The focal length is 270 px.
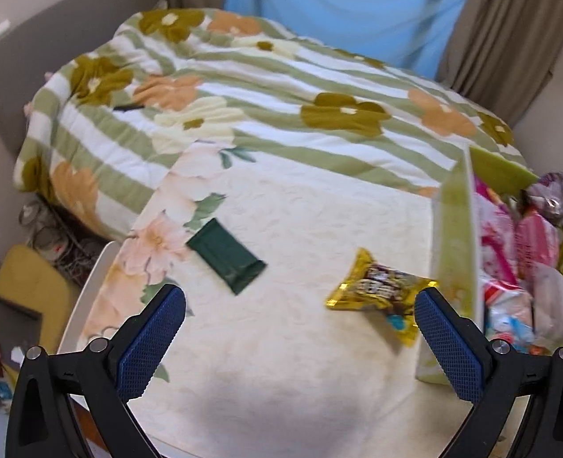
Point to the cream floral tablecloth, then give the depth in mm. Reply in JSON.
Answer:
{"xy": [324, 215], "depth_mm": 377}

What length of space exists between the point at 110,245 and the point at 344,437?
0.347 m

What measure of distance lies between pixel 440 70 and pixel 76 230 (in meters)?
1.919

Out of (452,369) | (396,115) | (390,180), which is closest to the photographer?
(452,369)

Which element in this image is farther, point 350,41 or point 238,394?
point 350,41

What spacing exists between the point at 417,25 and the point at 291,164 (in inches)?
51.03

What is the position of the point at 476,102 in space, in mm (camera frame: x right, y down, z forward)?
(1080, -691, 1112)

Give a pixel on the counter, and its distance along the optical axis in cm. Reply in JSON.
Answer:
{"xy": [284, 382], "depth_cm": 26.3}

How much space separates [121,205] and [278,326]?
536mm

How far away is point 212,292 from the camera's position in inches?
12.18

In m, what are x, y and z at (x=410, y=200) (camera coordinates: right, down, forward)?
(0.211, -0.045, 0.410)

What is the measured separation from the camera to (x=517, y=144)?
971 mm

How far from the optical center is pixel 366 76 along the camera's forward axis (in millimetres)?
882

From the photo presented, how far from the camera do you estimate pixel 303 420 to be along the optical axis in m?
0.241

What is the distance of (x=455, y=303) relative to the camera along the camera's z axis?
0.238m

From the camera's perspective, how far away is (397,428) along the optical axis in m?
0.233

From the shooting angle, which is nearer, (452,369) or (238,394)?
(452,369)

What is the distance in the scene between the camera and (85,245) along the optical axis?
92.9 cm

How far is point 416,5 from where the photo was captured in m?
0.903
